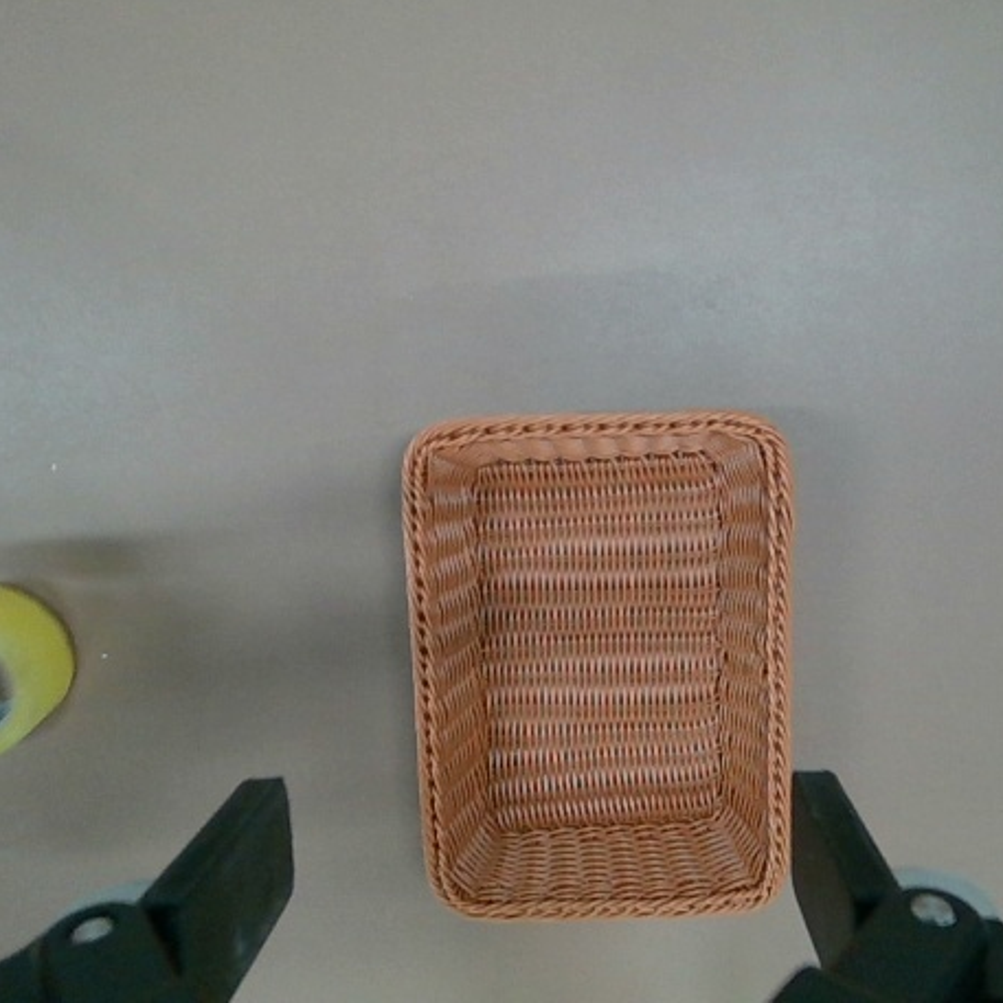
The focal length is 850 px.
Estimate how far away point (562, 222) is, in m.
0.57
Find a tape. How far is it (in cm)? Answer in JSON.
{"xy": [5, 646], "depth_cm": 56.7}
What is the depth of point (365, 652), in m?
0.62
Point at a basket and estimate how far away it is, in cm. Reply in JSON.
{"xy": [600, 562], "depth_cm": 60.0}
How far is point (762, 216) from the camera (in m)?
0.57
